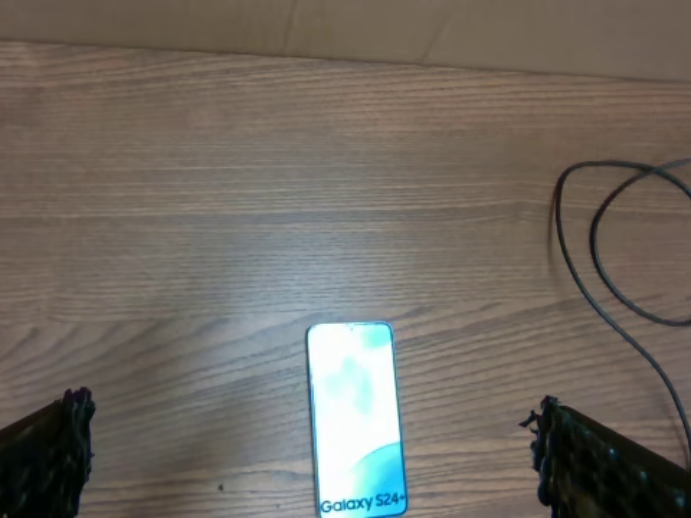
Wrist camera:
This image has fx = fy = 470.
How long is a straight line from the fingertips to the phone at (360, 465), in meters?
0.315 metres.
